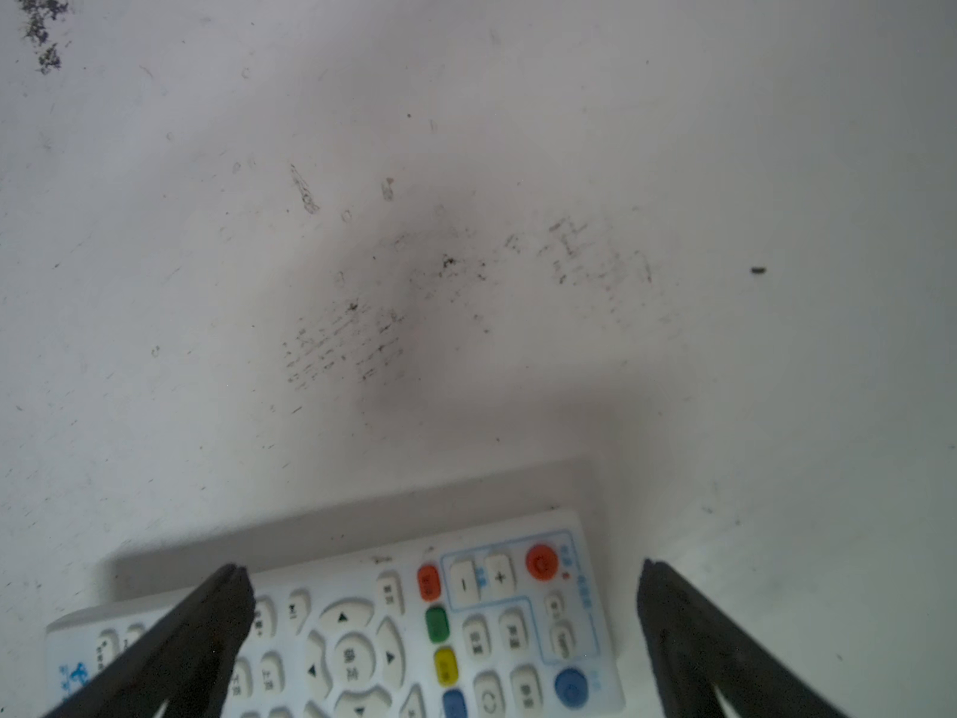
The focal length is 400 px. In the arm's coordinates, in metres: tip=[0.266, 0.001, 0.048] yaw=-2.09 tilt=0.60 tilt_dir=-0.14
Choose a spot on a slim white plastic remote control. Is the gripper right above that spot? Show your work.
Slim white plastic remote control: pixel (457, 624)
Spot straight below the gripper: (462, 544)
Error right in the image ≈ -0.001 m
Error up in the image ≈ -0.020 m
Image right, in the arm's axes = (cos(yaw), sin(yaw)) = (cos(-2.09), sin(-2.09)) = (-0.496, -0.868)
Image up, in the arm's axes = (-sin(yaw), cos(yaw)) = (0.868, -0.496)
Move = error right · image right + error up · image up = -0.001 · (-0.496, -0.868) + (-0.020) · (0.868, -0.496) = (-0.017, 0.011) m
Goal = tip + move = (0.266, 0.001) + (-0.017, 0.011) = (0.249, 0.012) m
Distance to move = √((-0.017)² + 0.011²) = 0.02025 m
Lined up (within 0.02 m)? 0.02025 ≥ 0.02, so no
